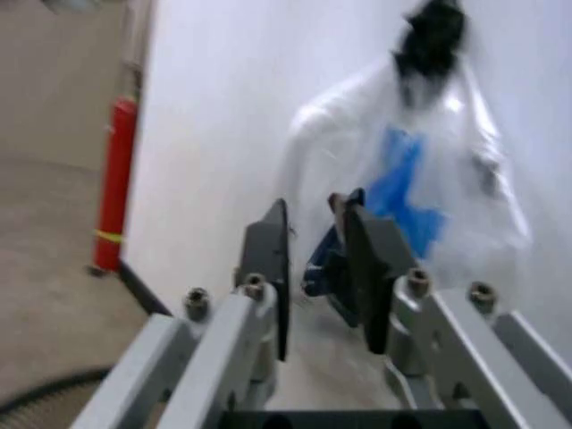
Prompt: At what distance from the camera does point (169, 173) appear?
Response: 30.8 in, roughly.

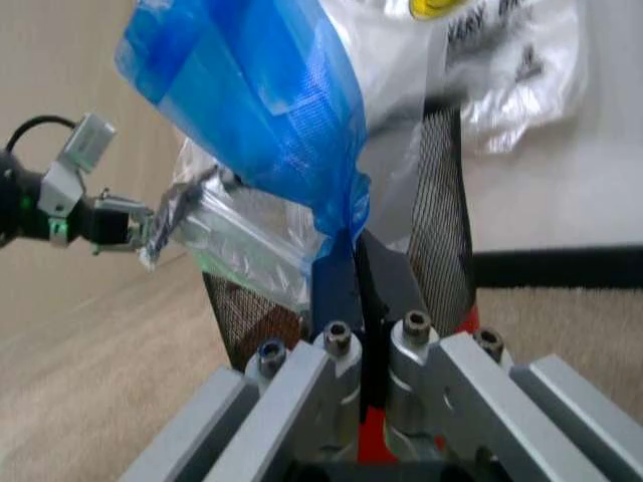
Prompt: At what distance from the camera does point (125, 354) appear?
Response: 38.1 in, roughly.

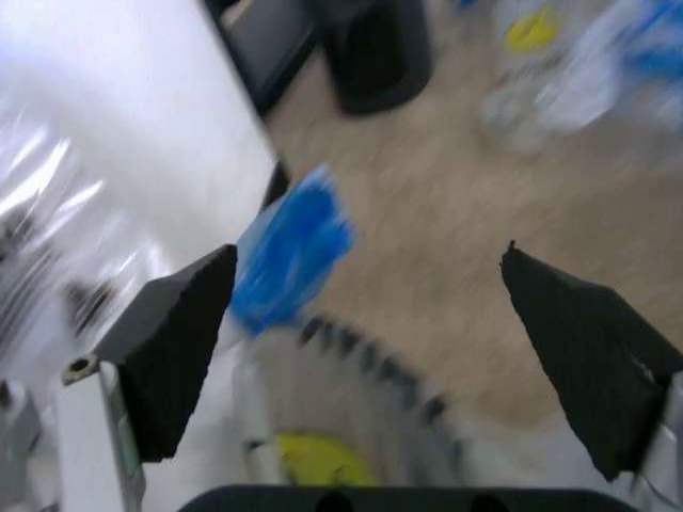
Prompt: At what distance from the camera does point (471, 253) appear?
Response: 19.3 in, roughly.

